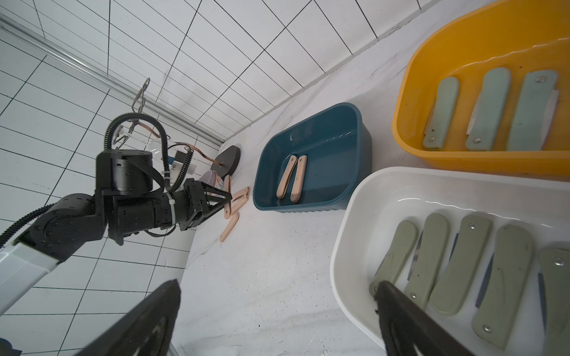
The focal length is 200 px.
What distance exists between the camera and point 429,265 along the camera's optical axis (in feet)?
0.706

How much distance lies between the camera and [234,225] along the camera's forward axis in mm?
580

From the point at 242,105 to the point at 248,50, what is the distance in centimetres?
20.9

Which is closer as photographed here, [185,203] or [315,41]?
[185,203]

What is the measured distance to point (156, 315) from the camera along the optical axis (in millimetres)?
77

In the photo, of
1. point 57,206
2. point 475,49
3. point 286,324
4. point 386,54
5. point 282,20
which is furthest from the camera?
point 282,20

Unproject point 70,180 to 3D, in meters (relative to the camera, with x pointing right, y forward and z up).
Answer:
(-0.638, 0.614, -0.008)

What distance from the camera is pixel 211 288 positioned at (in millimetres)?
556

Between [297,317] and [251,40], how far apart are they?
1.850ft

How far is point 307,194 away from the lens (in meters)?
0.403

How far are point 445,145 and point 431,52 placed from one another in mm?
113

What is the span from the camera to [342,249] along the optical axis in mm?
248

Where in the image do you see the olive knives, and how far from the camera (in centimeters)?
[462, 264], 19.8 centimeters

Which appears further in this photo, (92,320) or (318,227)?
(92,320)

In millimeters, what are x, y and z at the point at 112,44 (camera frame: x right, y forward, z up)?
(-482, 584, 365)

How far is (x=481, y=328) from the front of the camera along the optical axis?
176 millimetres

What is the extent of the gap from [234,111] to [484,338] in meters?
0.761

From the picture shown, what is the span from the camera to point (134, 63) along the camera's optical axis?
632 mm
